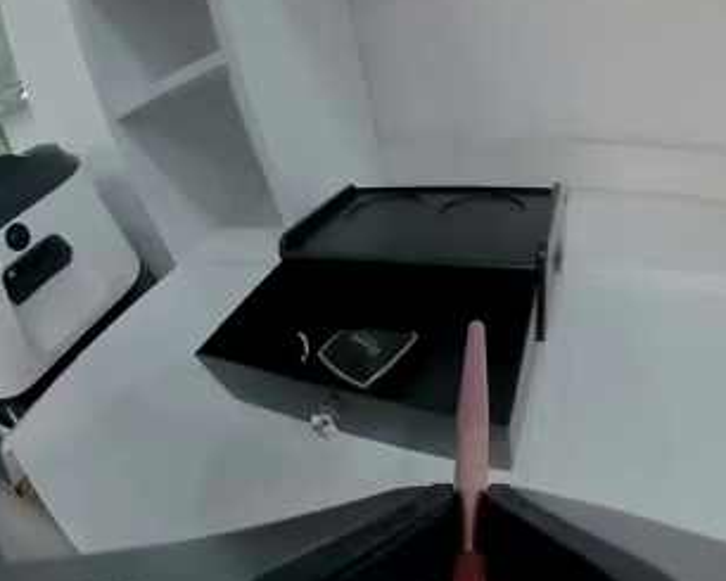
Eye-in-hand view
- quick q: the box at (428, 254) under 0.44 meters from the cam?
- Yes
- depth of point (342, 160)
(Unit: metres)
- 0.489 meters
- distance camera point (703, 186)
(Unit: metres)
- 0.331 meters
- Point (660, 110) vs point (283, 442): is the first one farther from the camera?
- Yes
